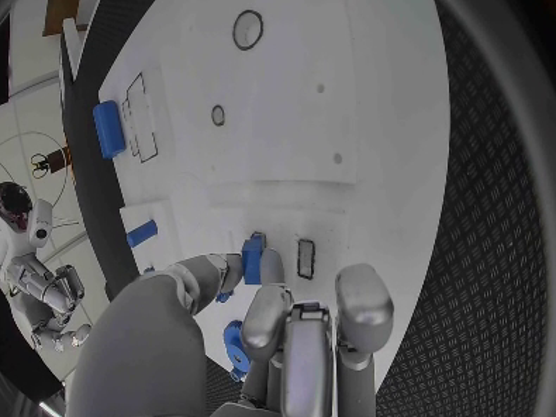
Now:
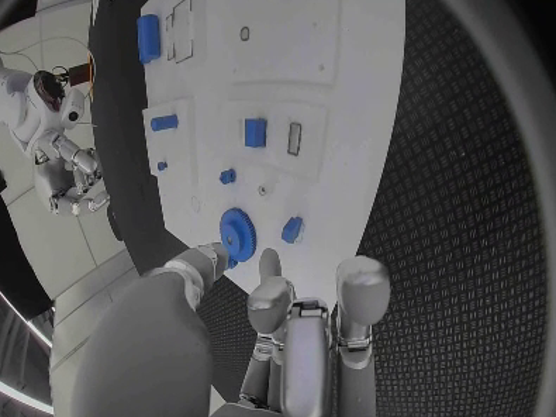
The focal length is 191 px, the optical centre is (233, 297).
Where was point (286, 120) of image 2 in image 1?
[292, 235]
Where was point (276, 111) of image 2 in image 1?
[277, 224]
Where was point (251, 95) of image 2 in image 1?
[239, 199]
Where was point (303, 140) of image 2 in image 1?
[318, 260]
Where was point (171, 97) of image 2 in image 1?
[145, 198]
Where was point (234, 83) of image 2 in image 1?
[215, 184]
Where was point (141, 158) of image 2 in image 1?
[128, 254]
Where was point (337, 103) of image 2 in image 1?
[360, 207]
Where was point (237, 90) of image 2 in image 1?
[220, 193]
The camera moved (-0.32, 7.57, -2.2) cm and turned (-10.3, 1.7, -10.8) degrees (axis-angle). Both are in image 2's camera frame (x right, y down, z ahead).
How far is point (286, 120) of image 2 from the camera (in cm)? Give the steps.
In image 1: (292, 235)
Lens distortion: too large to triangulate
Estimated depth ≈ 13.3 cm
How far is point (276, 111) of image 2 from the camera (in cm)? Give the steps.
In image 1: (277, 224)
Lens distortion: too large to triangulate
Estimated depth ≈ 13.5 cm
